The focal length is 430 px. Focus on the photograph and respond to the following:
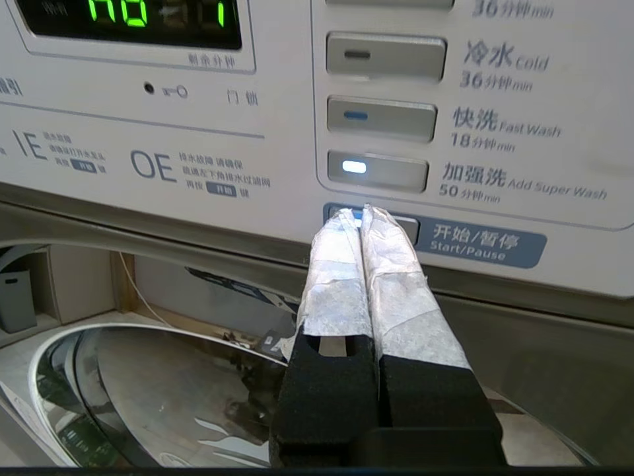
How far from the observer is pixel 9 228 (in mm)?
231

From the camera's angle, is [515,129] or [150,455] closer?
[515,129]

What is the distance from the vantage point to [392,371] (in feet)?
0.260

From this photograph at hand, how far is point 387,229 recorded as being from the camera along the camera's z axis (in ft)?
0.409

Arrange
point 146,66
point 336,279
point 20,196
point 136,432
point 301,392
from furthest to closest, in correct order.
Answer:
point 136,432 → point 20,196 → point 146,66 → point 336,279 → point 301,392

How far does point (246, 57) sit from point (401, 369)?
0.105 m

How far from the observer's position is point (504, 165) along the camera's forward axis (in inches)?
5.08

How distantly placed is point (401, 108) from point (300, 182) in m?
0.045

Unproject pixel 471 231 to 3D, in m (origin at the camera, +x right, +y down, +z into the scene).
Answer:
(0.053, -0.003, 0.145)

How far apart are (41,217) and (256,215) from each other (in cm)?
11.7

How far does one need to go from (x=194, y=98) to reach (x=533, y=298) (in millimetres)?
140

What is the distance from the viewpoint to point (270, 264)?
180 mm

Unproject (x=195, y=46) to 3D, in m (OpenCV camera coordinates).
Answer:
(-0.039, -0.061, 0.136)

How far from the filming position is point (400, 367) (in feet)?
0.263

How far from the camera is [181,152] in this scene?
0.532 ft

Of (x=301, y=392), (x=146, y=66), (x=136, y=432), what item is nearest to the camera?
(x=301, y=392)

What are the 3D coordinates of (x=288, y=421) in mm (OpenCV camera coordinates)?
(-5, 31, 71)

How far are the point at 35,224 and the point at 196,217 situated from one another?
0.321ft

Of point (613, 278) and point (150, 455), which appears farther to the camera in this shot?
point (150, 455)

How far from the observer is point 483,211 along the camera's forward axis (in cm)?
14.0

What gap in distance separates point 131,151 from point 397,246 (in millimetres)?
115

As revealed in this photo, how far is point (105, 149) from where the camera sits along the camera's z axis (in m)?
0.174

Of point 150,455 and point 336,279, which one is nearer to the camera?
point 336,279
